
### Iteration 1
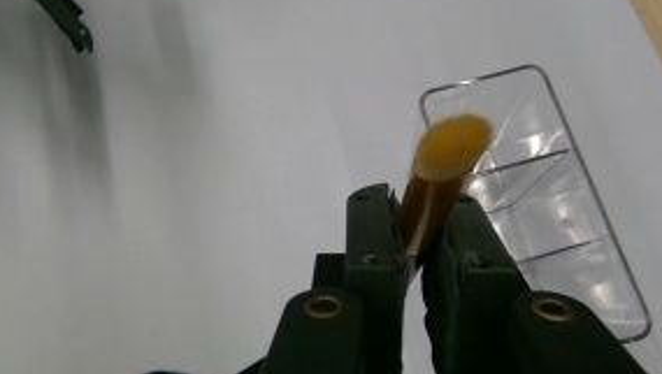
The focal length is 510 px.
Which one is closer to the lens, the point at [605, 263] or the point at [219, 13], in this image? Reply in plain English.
I'd say the point at [605, 263].

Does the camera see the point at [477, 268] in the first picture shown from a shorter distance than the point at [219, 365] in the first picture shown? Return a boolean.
true

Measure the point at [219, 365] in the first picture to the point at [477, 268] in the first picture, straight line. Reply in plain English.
It's about 26.0 centimetres.


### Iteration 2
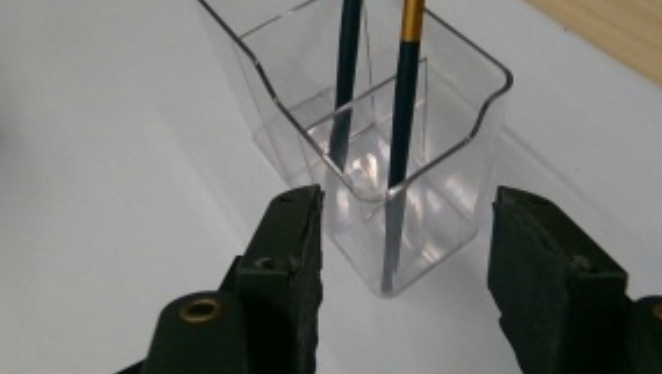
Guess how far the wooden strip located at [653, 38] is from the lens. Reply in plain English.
Depth: 32.6 centimetres.

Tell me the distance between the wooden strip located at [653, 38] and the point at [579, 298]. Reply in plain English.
Around 33.6 centimetres, point to point.

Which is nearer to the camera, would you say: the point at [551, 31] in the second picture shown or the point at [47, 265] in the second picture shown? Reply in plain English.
The point at [47, 265] in the second picture shown.

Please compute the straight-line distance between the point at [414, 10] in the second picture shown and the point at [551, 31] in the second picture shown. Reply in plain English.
17.9 centimetres

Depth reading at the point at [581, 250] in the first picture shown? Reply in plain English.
Somewhere near 25.2 centimetres.

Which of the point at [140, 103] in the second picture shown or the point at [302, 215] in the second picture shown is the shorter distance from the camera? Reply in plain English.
The point at [302, 215] in the second picture shown, I think.

